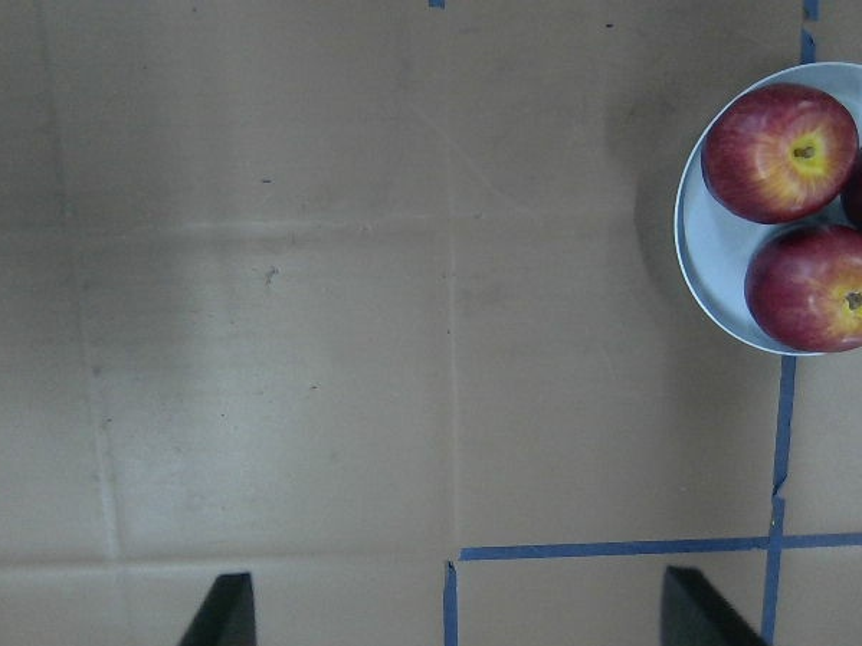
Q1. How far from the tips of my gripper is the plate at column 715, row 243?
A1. 14.1 in

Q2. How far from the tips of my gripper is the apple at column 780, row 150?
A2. 12.8 in

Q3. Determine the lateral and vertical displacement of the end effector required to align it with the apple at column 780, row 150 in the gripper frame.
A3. right: 7.6 in, then up: 5.5 in

